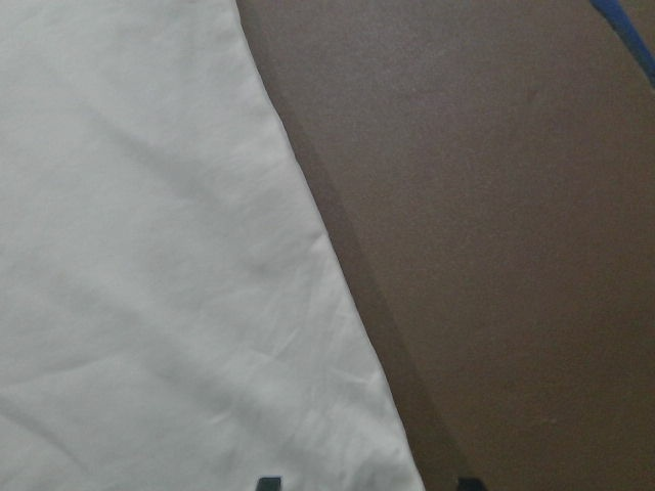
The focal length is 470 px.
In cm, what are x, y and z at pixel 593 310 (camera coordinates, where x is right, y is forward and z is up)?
(9.5, 17.0, -2.4)

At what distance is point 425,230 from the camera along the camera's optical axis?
0.187 meters

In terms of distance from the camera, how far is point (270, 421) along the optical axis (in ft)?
0.575

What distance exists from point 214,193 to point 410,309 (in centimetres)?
9.6

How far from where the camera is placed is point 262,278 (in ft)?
0.623

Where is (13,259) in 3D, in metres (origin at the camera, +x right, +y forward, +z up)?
(-0.142, 0.212, -0.007)

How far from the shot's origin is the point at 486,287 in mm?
178

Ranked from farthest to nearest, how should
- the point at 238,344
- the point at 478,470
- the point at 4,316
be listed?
the point at 4,316 → the point at 238,344 → the point at 478,470

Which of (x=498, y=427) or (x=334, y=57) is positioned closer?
(x=498, y=427)

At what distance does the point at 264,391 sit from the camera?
0.178 meters

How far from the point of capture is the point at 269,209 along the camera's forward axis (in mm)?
196

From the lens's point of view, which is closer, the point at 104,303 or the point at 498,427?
the point at 498,427

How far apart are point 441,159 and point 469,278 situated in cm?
5.1

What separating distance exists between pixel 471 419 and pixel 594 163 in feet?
0.356

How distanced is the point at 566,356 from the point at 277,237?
11.6 centimetres

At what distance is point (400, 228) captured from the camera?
18.9 cm

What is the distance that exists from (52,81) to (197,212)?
110 millimetres

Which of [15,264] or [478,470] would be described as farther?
[15,264]

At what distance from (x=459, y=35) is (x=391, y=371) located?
0.480 ft

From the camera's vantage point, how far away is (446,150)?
7.65 inches

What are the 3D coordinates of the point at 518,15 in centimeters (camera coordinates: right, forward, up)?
(8.2, 20.5, 9.9)

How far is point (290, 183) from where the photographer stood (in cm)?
19.6

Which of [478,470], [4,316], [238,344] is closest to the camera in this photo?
[478,470]
